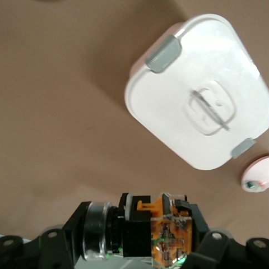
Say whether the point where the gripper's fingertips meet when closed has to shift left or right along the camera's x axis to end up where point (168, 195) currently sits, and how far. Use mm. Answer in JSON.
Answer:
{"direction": "right", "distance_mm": 19}

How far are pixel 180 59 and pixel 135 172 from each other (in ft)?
1.40

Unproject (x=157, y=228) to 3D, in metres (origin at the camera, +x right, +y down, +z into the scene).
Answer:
(0.013, 0.053, 0.121)

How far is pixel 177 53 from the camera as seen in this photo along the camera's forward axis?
0.37 metres

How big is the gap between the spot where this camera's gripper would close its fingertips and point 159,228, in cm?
4.5

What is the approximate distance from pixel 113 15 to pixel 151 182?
0.51 m

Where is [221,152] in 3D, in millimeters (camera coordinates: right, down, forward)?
(212, 45, 515)

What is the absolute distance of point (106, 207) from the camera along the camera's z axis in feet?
0.45

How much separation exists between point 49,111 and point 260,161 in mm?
727

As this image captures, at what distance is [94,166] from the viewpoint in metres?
0.67

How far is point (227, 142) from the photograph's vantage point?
19.65 inches

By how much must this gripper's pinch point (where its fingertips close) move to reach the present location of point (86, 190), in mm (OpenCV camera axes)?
(-158, 119, 554)

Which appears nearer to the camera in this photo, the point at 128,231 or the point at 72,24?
the point at 128,231

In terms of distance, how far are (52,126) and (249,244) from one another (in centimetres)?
55.3

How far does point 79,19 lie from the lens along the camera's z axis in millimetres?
460

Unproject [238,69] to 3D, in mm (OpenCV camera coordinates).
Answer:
(201, -126, 404)

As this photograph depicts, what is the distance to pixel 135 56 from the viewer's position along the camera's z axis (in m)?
0.52

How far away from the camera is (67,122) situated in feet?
1.90

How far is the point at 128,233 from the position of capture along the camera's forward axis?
123 millimetres

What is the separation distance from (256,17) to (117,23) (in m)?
0.34

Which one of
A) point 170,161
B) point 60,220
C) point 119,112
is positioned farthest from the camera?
point 60,220

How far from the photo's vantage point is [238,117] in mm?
466

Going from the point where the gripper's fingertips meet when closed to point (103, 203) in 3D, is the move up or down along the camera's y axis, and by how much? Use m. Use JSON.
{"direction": "up", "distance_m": 0.019}

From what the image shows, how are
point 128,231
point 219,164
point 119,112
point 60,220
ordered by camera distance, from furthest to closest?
1. point 60,220
2. point 119,112
3. point 219,164
4. point 128,231

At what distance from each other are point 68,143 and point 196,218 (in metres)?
0.53

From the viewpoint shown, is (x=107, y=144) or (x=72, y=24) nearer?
(x=72, y=24)

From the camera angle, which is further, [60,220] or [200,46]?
[60,220]
